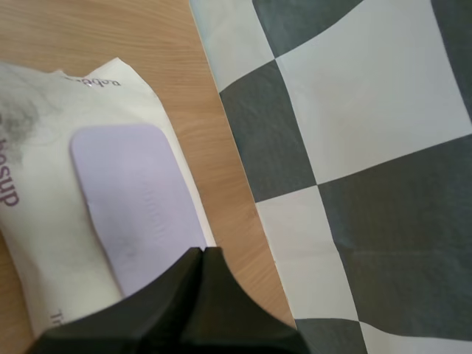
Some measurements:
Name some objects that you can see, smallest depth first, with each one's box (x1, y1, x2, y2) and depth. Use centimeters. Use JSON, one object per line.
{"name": "white wet wipes pack", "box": [0, 59, 214, 336], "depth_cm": 14.3}
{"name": "black and white checkered cloth", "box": [191, 0, 472, 354], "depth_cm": 28.1}

